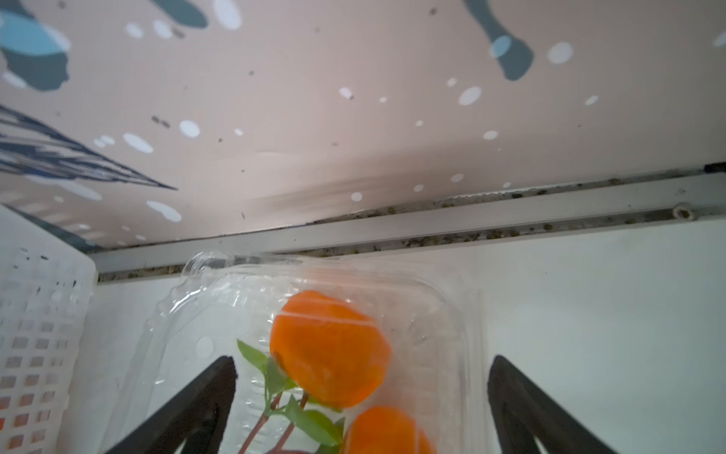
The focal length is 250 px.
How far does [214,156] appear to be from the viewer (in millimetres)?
168

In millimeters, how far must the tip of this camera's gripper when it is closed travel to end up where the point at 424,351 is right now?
81

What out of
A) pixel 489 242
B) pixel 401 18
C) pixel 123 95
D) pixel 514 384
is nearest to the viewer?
pixel 514 384

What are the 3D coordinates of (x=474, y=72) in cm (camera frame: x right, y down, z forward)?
(5.4, -6.8, 12.2)

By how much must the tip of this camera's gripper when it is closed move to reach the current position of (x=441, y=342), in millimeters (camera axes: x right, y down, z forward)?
(50, 19, 66)

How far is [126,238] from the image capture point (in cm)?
24.8

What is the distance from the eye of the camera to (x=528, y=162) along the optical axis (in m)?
0.18

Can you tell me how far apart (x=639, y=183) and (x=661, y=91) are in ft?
0.27

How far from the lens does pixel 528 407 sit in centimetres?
7.3

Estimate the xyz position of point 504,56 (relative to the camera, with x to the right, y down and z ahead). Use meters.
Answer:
(0.065, -0.071, 0.115)

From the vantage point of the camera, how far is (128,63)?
114mm

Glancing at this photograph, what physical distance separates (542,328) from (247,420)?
0.637 feet

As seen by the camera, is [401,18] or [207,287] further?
[207,287]

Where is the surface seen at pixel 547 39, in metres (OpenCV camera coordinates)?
(0.080, -0.074, 0.109)

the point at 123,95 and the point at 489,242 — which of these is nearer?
the point at 123,95

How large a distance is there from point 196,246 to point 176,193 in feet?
0.19

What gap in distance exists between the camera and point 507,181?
7.84 inches

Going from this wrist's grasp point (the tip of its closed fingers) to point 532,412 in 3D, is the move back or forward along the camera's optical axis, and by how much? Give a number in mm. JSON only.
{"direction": "back", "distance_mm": 24}

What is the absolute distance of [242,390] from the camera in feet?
0.57

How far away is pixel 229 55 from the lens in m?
0.11

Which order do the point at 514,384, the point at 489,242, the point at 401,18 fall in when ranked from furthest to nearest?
the point at 489,242 → the point at 401,18 → the point at 514,384

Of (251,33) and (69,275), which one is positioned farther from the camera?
(69,275)

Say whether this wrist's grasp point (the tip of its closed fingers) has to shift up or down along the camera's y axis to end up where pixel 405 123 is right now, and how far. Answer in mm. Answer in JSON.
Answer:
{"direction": "up", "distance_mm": 106}

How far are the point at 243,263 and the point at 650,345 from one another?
0.887ft

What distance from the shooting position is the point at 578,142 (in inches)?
6.48

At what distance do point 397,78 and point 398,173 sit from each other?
0.237 ft

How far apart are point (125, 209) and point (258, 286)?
132mm
